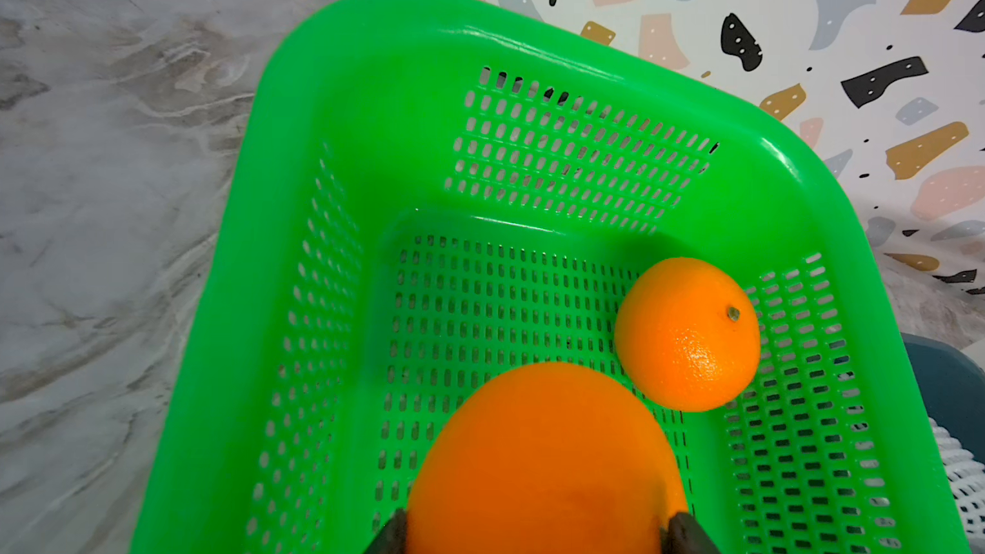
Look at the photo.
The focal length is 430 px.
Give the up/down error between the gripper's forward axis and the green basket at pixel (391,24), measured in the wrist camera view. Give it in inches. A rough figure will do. 4 in up
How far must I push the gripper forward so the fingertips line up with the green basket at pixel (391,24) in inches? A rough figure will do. 4 in
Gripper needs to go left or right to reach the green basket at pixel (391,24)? left
